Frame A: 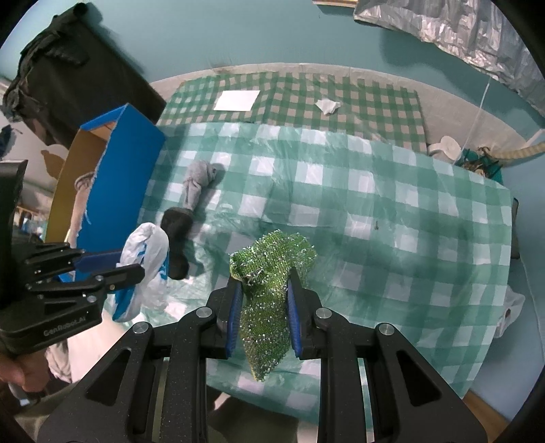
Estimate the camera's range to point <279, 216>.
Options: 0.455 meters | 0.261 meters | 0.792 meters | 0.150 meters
0.261 meters
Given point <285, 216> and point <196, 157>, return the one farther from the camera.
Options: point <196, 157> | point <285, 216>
point <196, 157>
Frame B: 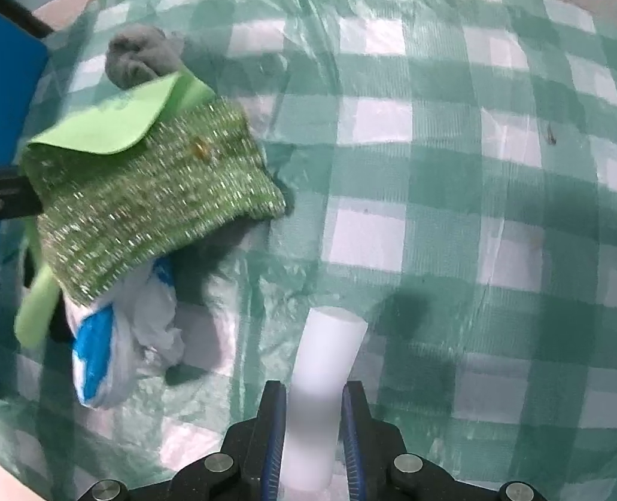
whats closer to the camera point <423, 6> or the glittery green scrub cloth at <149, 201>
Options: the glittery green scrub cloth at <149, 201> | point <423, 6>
the glittery green scrub cloth at <149, 201>
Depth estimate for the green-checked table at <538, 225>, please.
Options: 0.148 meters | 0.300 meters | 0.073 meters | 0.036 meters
0.148 meters
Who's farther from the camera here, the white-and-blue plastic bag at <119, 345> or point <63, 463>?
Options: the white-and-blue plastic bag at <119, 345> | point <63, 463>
point <63, 463>
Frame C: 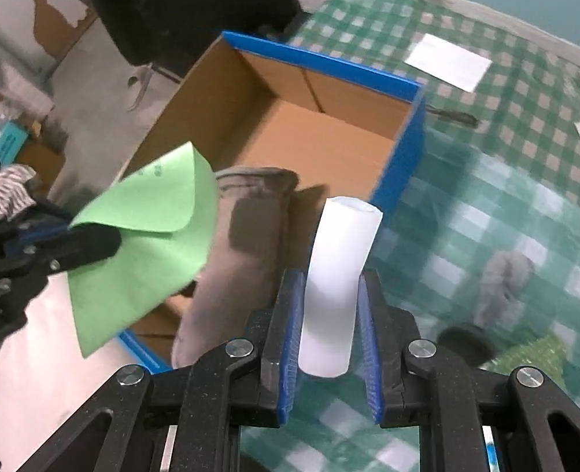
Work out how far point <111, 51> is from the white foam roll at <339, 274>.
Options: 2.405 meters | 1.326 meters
2.405 meters
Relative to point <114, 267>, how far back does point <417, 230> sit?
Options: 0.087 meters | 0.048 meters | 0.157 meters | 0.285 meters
0.157 meters
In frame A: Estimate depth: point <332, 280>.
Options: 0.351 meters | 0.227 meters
0.227 meters
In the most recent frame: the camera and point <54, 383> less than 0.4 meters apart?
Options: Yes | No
No
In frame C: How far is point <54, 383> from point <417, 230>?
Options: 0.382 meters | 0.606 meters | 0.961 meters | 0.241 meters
0.961 meters
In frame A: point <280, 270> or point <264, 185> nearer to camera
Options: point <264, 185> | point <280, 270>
point <280, 270>
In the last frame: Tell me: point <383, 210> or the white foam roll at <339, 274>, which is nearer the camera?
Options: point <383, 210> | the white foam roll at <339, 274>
the white foam roll at <339, 274>
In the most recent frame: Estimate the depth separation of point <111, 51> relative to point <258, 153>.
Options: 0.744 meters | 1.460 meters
1.460 meters
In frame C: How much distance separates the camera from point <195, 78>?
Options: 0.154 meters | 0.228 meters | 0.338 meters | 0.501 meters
0.338 meters
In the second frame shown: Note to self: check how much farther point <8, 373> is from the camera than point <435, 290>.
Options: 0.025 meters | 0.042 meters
0.042 meters
